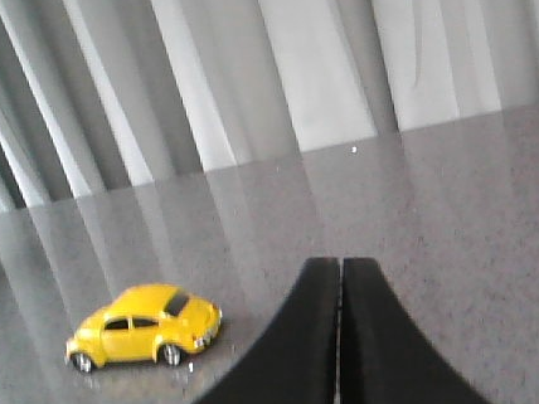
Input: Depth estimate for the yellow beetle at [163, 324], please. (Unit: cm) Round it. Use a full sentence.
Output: Looking through the camera, the yellow beetle at [163, 324] is about 40 centimetres away.
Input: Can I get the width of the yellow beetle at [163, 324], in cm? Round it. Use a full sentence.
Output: In reality, the yellow beetle at [163, 324] is 5 centimetres wide.
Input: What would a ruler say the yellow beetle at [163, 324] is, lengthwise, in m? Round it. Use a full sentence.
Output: End to end, the yellow beetle at [163, 324] spans about 0.10 metres.
